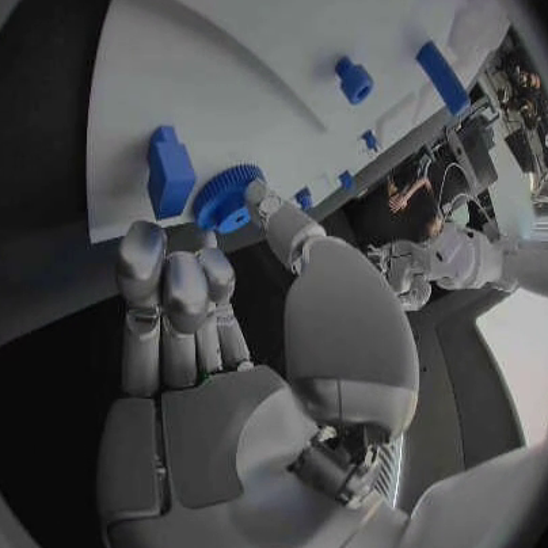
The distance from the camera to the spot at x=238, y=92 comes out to 6.1 centimeters.
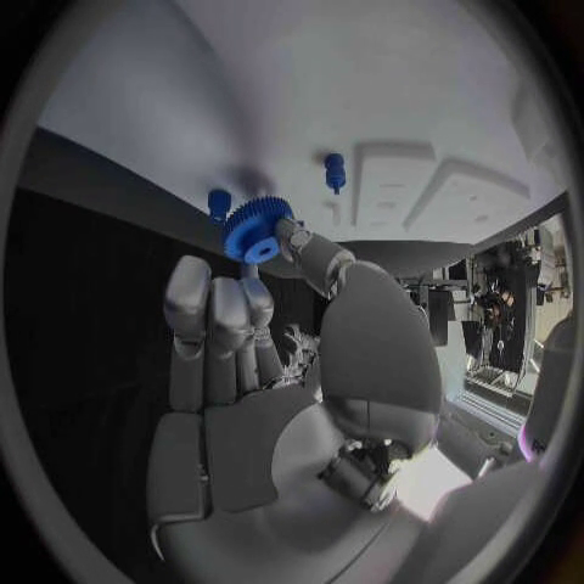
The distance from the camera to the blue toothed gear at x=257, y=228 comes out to 11.5 centimeters.
